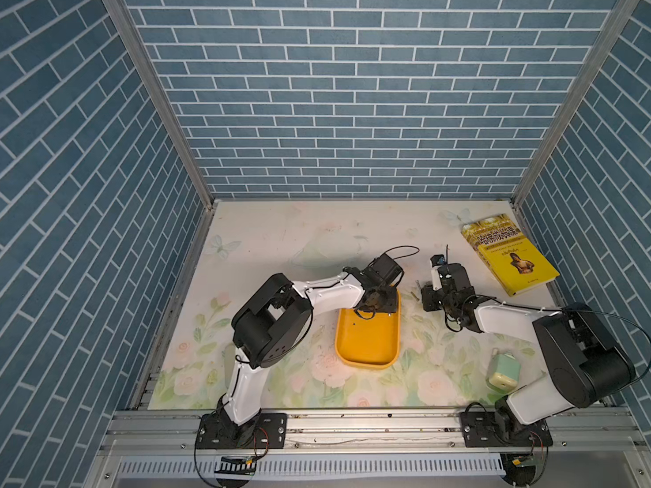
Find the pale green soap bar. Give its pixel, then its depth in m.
(505, 376), 0.765 m
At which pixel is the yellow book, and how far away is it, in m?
(519, 267), 1.011 m
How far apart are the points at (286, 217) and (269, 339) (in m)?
0.719
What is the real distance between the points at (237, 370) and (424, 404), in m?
0.478
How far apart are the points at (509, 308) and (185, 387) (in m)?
0.787
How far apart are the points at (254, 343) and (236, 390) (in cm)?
15.0
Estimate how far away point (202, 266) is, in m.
1.053
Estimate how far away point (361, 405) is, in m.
0.788
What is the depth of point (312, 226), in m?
1.155
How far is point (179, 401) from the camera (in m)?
0.795
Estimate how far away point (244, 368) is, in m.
0.548
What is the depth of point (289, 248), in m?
1.091
